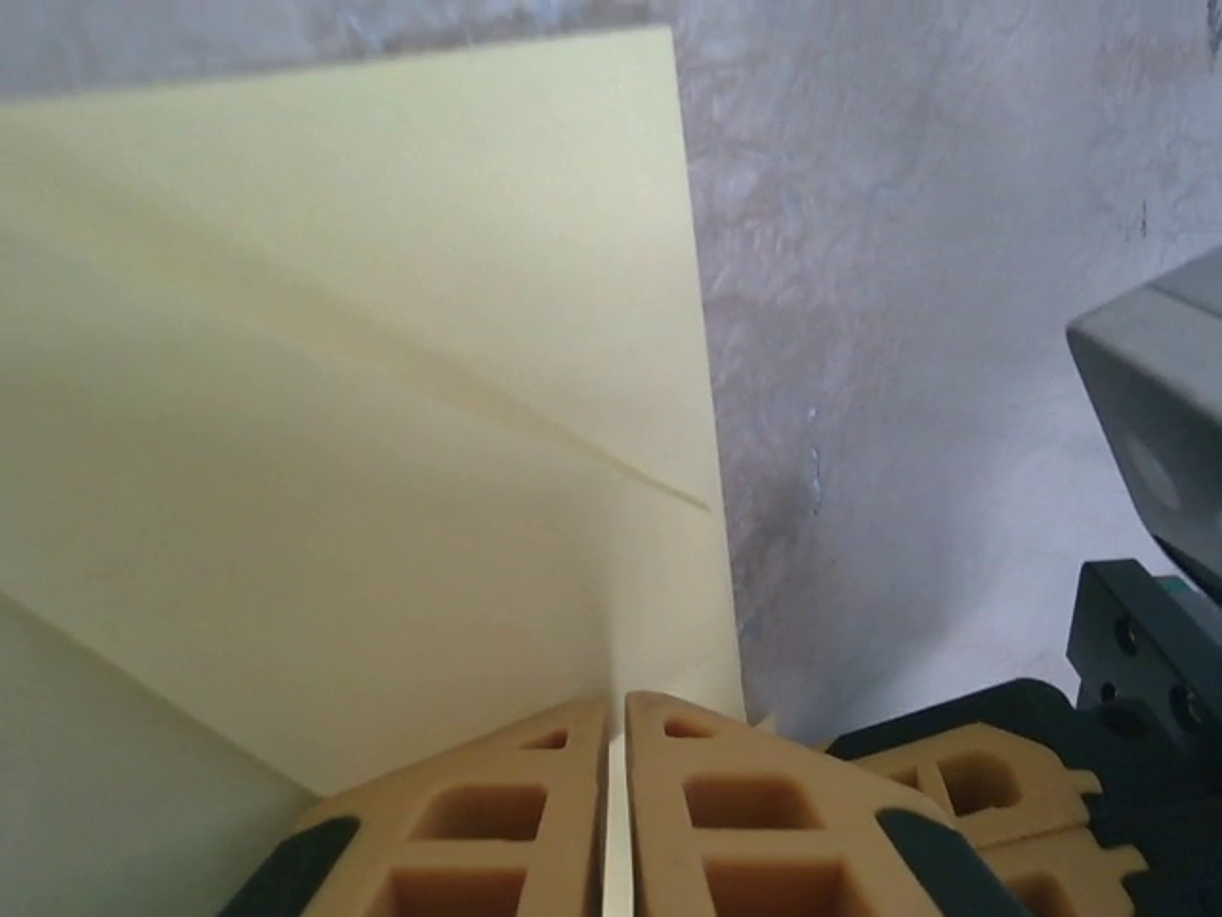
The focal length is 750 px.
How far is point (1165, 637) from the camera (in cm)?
11.6
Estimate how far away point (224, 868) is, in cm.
6.5
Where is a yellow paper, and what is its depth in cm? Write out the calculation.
Pixel: (382, 440)
Opposite edges: (365, 66), (372, 779)
Size in pixels = √((372 − 365)² + (779 − 66)²) = 713 px
Real size ≈ 6.4 cm
Distance = focal length × real size / size in pixels = 750 × 6.4 / 713 = 6.7 cm
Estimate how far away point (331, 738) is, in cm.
6.9
